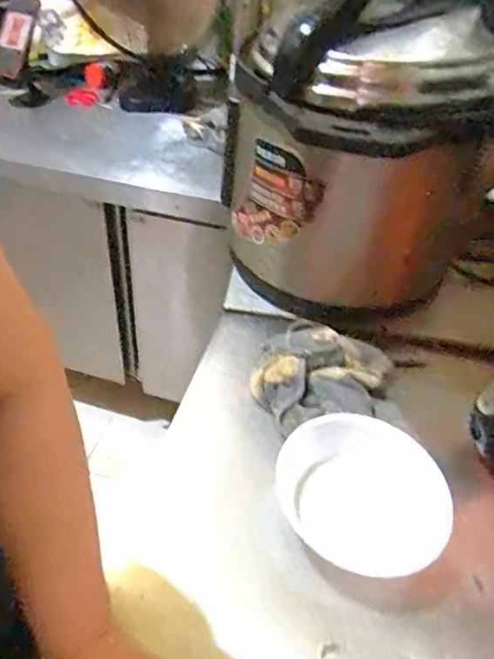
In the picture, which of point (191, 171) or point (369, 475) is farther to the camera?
point (191, 171)

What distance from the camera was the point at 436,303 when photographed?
744 millimetres

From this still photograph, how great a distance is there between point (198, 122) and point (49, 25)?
43.8 centimetres

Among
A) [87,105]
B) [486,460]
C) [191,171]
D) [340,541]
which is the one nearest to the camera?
[340,541]

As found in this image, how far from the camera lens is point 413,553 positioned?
48.1cm

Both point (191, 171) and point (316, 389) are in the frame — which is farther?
point (191, 171)

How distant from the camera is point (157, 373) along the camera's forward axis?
1.369 m

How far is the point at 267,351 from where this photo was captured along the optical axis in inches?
26.57

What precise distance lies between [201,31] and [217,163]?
1.347 ft

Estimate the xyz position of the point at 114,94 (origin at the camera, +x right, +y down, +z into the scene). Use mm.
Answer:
(-305, -534, 1207)

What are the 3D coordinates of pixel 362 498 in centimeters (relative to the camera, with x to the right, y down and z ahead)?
(11.1, 16.6, 52.6)

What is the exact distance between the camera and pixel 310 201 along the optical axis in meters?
0.620

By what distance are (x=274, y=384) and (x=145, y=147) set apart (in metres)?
0.660

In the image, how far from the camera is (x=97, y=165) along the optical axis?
1.014 metres

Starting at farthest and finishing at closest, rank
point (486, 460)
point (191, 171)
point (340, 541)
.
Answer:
point (191, 171), point (486, 460), point (340, 541)

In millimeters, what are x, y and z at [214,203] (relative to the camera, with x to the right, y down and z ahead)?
(-58, -213, 909)

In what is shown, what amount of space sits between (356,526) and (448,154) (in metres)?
0.373

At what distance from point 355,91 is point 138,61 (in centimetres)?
79.8

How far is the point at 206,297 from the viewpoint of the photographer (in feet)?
3.608

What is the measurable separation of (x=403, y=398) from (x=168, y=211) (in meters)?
0.542

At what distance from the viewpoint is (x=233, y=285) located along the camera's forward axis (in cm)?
79.2

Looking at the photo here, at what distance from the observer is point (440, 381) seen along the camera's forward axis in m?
0.682

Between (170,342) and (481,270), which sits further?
(170,342)
